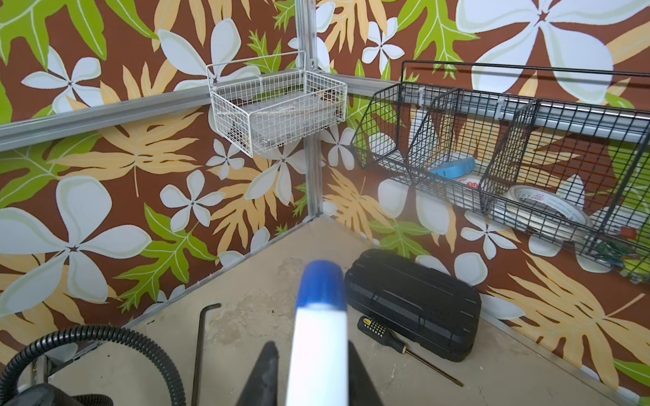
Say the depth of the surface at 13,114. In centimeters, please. Around 38.3 cm
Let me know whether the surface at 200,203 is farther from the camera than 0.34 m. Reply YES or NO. YES
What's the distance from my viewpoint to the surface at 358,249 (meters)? Around 0.766 m
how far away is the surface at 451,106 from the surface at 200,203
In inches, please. Around 22.2 in
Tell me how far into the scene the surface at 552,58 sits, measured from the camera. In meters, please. Around 0.399 m
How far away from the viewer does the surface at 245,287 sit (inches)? Around 26.1 in
